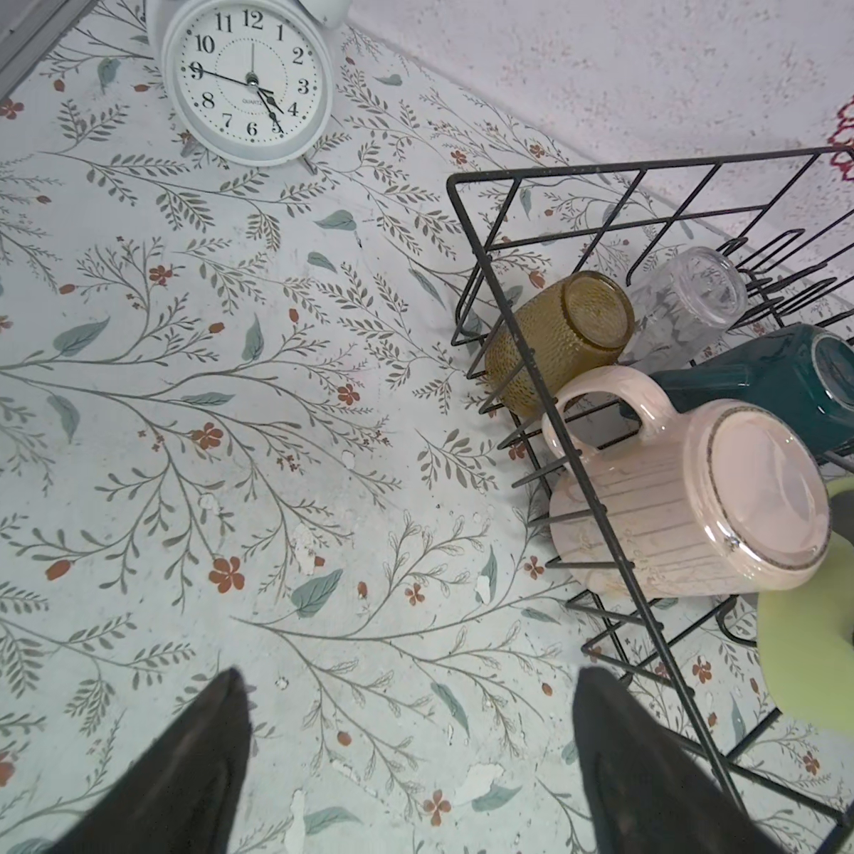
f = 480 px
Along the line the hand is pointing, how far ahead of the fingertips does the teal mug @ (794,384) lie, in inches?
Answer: 7.1 in
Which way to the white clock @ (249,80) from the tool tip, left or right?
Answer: Left
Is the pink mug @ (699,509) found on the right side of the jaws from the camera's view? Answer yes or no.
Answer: Yes
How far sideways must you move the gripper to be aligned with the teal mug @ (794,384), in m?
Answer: 0.203 m right
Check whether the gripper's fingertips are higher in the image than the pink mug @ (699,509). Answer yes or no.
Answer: No
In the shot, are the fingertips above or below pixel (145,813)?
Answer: Above
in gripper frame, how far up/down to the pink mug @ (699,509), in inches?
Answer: 1.4 in down
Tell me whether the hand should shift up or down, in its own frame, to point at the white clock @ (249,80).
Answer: Up
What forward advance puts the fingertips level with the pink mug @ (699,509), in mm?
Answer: 105 mm
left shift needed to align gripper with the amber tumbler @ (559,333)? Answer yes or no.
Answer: No
